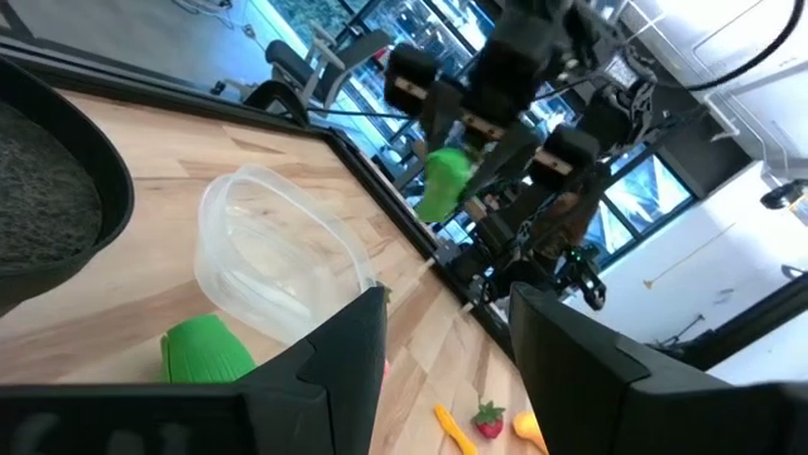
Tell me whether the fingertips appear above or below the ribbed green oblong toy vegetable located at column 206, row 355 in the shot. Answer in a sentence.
The fingertips appear above the ribbed green oblong toy vegetable located at column 206, row 355 in the shot.

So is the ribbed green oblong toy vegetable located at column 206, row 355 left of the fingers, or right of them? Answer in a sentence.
The ribbed green oblong toy vegetable located at column 206, row 355 is positioned to the gripper's left.

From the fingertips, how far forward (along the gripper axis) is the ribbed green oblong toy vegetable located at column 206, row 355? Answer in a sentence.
The forward offset of the ribbed green oblong toy vegetable located at column 206, row 355 from the gripper's fingertips along the gripper's axis is 87 millimetres.

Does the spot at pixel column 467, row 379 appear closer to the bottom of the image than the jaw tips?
Yes.

